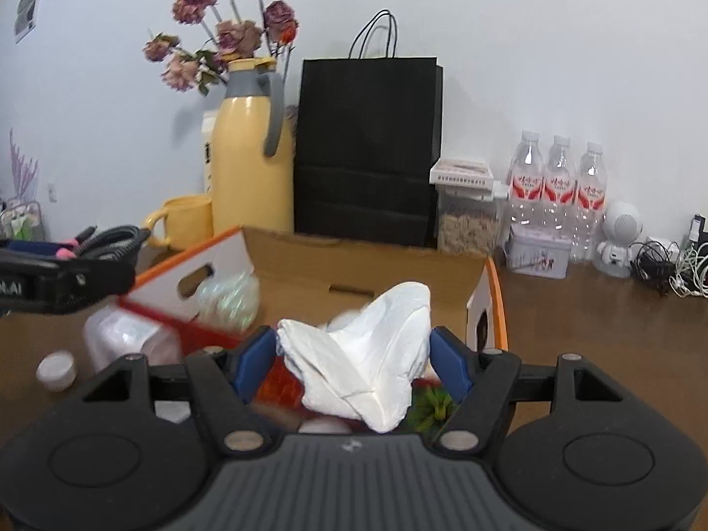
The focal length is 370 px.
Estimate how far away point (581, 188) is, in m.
0.55
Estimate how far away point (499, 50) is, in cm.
56.7
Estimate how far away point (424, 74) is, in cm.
52.3
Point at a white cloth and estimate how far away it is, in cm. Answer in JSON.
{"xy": [356, 370], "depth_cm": 12.9}
